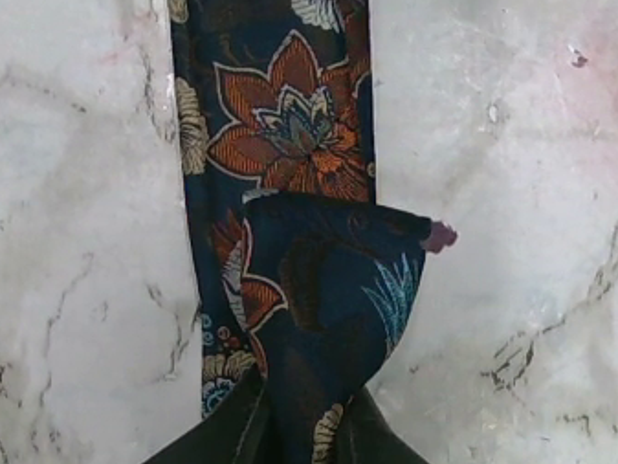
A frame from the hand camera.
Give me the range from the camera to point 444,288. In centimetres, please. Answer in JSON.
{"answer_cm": 15.4}
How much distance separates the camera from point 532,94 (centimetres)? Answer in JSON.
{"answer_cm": 15.7}
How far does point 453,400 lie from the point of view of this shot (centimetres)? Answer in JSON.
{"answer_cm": 15.3}
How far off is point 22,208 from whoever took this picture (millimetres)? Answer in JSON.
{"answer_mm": 151}
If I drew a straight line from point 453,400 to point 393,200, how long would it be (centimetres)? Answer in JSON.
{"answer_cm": 4.5}
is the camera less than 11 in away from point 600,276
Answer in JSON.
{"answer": true}
